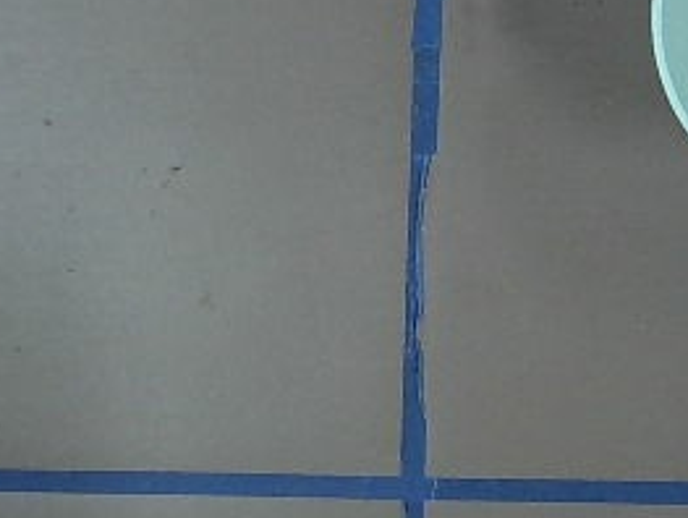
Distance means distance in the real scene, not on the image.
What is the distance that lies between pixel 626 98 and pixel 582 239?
0.185 feet

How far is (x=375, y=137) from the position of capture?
0.45 m

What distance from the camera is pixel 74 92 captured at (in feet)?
1.49

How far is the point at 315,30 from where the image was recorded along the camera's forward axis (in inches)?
17.45

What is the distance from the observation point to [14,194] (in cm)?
46.7

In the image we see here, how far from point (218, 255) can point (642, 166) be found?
0.16 m

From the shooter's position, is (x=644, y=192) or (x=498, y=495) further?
(x=498, y=495)

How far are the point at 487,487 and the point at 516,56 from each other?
0.571 ft

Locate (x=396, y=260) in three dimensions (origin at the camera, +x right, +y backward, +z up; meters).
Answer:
(0.020, -0.467, 0.000)

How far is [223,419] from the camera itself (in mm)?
489

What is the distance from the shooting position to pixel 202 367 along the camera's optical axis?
19.03 inches

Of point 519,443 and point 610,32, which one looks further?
point 519,443

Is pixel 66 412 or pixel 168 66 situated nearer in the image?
pixel 168 66

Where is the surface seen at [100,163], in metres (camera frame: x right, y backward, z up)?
(-0.091, -0.462, 0.036)

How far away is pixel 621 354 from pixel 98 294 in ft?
0.67

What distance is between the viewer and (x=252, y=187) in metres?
0.46

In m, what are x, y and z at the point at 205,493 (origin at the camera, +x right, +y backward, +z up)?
(-0.055, -0.499, -0.094)

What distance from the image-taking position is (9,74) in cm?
45.4

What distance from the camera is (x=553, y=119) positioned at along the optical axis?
1.470ft

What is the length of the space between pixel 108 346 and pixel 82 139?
0.08 m

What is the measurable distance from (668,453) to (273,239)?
17.9cm
